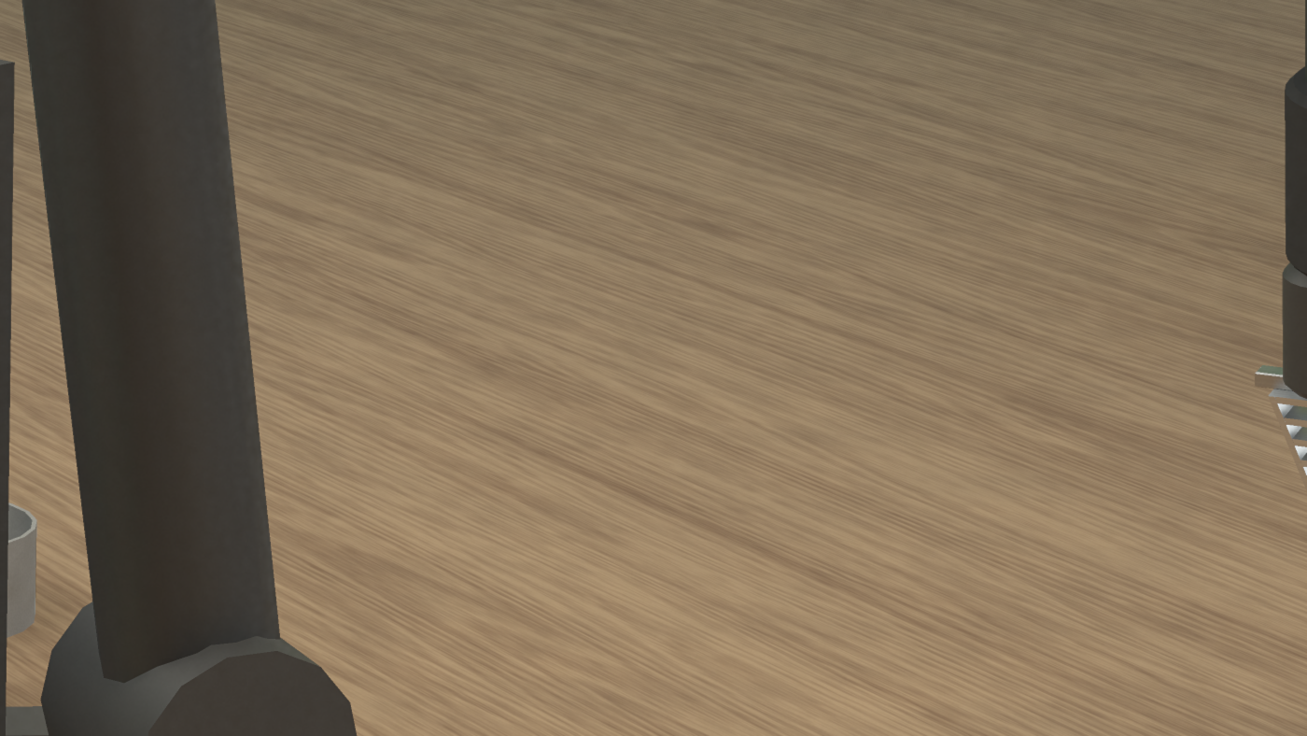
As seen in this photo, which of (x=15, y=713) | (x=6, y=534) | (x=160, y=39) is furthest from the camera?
(x=15, y=713)

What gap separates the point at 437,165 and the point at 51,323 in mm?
531

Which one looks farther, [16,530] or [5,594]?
[16,530]

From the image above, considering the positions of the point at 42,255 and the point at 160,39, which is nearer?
the point at 160,39

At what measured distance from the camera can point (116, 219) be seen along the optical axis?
1199 millimetres

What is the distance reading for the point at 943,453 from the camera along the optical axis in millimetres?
2147

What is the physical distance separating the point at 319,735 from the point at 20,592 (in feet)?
1.797

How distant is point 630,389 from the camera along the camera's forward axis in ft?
7.351

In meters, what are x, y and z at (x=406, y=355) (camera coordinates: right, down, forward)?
(-0.140, -0.007, 2.286)

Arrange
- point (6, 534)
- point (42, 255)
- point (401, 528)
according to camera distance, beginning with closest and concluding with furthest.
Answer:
point (6, 534), point (401, 528), point (42, 255)

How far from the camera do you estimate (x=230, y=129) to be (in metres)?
2.875

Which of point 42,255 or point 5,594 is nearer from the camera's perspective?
point 5,594

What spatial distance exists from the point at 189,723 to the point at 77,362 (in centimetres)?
11.6

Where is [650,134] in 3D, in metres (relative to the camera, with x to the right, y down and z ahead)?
(-0.002, -0.171, 2.941)

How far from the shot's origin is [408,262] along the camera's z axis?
2.506m

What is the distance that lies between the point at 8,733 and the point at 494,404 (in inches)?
24.44

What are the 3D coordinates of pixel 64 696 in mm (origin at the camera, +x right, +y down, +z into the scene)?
(-187, 105, 1281)

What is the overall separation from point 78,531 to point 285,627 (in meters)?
0.168

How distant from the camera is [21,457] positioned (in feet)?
6.714

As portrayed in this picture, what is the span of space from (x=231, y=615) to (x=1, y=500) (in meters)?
0.264

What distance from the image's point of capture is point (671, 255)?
8.413 ft

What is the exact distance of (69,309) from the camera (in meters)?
1.219

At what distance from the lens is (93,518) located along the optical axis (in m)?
1.241
